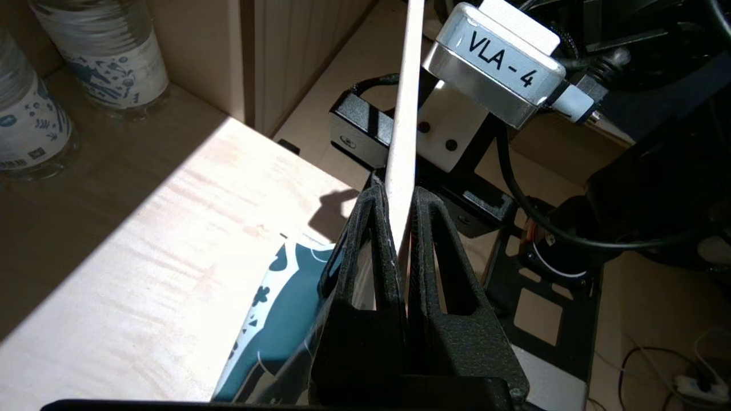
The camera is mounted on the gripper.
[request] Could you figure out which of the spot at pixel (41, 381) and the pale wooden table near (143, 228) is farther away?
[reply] the pale wooden table near (143, 228)
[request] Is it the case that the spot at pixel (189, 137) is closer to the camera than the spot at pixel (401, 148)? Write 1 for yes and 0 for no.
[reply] 0
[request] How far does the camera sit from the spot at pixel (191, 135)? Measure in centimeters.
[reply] 34.6 cm
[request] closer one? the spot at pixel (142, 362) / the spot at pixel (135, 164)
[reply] the spot at pixel (142, 362)
